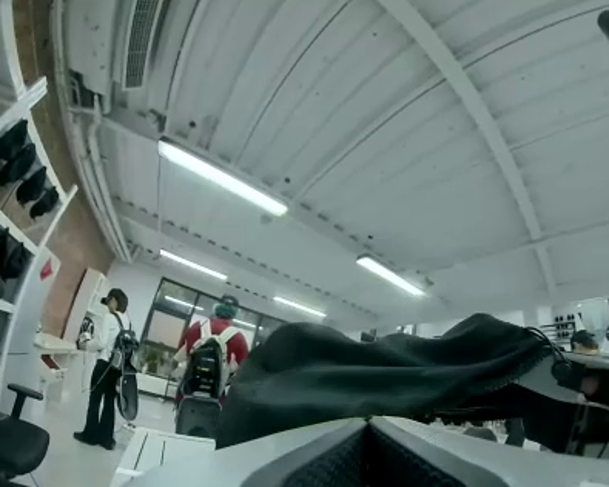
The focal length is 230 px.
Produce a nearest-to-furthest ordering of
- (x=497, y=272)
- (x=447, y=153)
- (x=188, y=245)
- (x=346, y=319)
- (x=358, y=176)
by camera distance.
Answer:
(x=447, y=153), (x=358, y=176), (x=497, y=272), (x=188, y=245), (x=346, y=319)

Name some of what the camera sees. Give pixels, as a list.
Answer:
- clothing (386, 373)

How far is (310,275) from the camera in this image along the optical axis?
4.330 metres

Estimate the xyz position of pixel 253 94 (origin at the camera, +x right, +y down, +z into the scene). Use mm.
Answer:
(-431, -1154, 1797)

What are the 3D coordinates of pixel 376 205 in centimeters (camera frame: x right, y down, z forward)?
(74.8, -42.2, 243.4)

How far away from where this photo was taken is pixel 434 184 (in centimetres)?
194.3

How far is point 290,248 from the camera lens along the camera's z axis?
3695mm

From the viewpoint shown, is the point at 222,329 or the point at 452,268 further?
the point at 452,268

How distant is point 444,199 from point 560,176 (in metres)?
1.090

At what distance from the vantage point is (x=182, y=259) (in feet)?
13.803

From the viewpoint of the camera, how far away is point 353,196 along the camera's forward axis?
95.57 inches

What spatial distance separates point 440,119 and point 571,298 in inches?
131.52

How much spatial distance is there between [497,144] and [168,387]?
6376 mm

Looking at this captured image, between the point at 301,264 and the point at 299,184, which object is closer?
the point at 299,184

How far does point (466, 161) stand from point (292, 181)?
1.647 m

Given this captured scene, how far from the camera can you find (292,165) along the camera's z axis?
2.319m

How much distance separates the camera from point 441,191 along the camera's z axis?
77.85 inches

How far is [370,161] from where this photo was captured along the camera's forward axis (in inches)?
79.00
